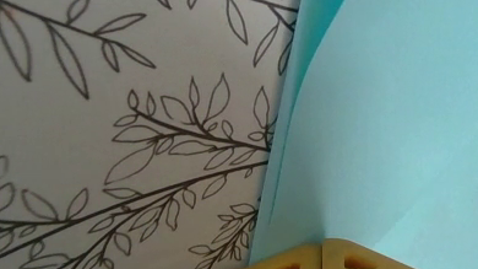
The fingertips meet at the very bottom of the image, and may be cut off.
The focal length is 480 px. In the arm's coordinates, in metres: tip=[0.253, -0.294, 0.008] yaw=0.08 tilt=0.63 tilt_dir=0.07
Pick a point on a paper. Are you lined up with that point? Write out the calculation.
Paper: at (467, 9)
Spot straight below the gripper: (316, 261)
Offset right in the picture ≈ 0.034 m
Offset up in the picture ≈ 0.044 m
Picture right, in the arm's axes = (cos(yaw), sin(yaw)) = (cos(0.08), sin(0.08)) = (0.997, 0.080)
Picture up, in the arm's axes = (-sin(yaw), cos(yaw)) = (-0.080, 0.997)
Move = offset right · picture right + offset up · picture up = 0.034 · (0.997, 0.080) + 0.044 · (-0.080, 0.997) = (0.030, 0.047) m
Target = tip + move = (0.253, -0.294) + (0.030, 0.047) = (0.283, -0.247) m
Length of the move = √(0.030² + 0.047²) = 0.056 m
Lined up (within 0.02 m)? 0.056 ≥ 0.02, so no
